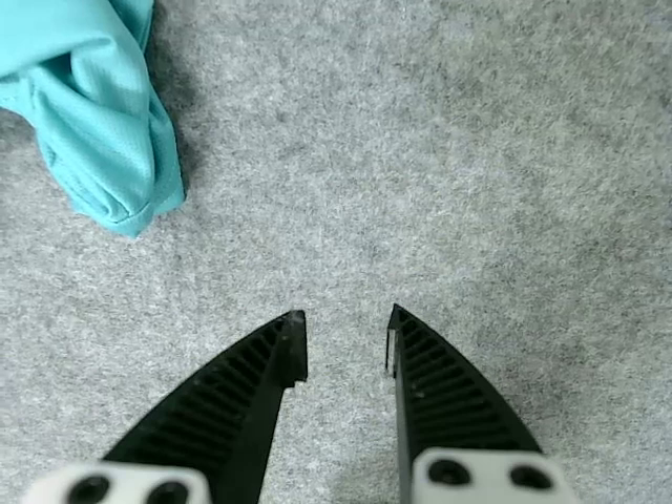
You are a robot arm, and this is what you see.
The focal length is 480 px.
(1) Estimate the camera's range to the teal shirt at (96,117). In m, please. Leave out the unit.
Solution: 0.157
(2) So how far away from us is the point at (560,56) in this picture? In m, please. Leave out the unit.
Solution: 0.184
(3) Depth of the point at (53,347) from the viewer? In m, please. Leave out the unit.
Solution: 0.240
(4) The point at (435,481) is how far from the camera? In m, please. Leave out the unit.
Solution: 0.073
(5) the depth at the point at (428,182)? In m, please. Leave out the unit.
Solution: 0.203
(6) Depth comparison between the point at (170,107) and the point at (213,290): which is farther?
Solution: point at (213,290)
